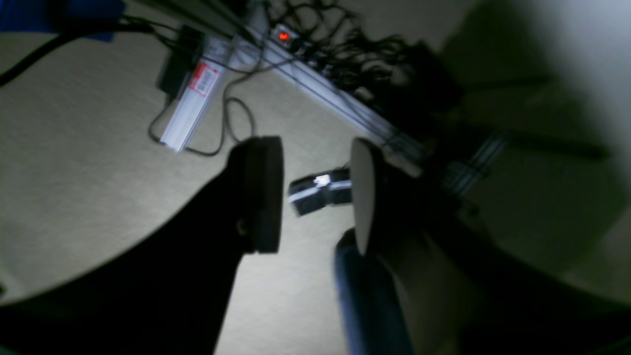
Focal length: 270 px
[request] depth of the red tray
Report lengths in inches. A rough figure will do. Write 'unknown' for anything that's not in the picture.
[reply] unknown
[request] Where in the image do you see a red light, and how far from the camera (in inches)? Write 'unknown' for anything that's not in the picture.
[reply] x=283, y=35, 27 inches
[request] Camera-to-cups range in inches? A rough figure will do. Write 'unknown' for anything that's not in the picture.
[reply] unknown
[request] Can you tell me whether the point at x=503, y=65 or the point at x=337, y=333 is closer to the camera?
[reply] point at x=503, y=65
